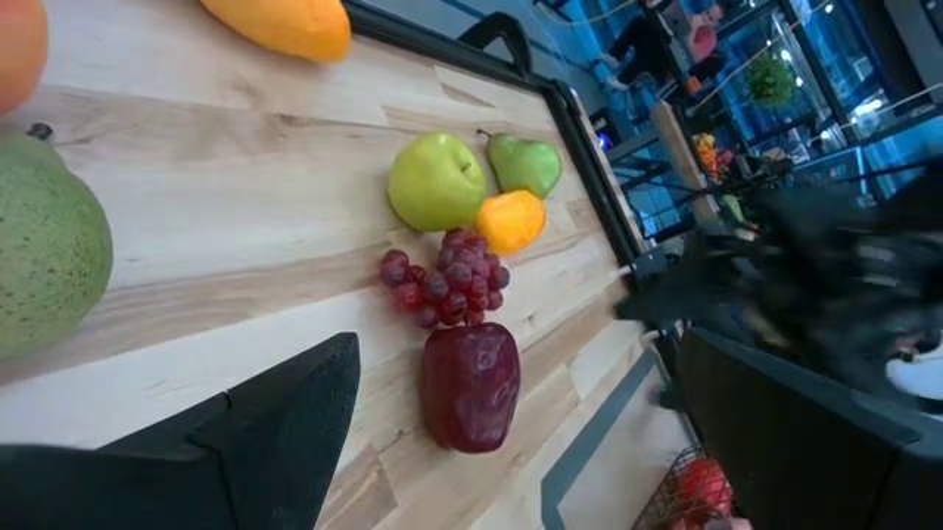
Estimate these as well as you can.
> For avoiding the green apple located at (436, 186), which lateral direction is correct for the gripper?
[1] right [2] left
1
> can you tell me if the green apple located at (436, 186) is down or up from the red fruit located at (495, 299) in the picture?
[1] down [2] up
2
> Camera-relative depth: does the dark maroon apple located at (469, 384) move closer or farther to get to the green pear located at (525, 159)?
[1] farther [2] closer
1
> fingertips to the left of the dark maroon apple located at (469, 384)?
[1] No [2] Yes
1
